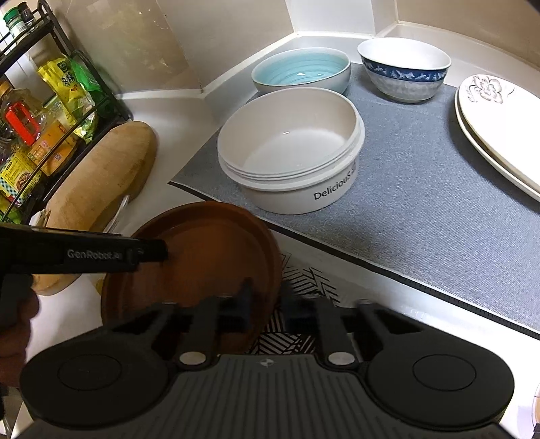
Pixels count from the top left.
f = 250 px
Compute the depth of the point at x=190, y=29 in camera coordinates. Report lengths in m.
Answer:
0.225
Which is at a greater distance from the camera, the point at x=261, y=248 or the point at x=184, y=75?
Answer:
point at x=184, y=75
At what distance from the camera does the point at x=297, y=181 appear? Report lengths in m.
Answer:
0.171
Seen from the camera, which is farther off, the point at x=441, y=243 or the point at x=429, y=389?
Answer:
point at x=441, y=243
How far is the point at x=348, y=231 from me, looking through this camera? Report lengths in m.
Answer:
0.188
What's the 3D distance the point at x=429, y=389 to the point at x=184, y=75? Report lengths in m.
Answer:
0.368
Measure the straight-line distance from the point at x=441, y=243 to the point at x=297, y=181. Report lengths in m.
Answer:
0.119
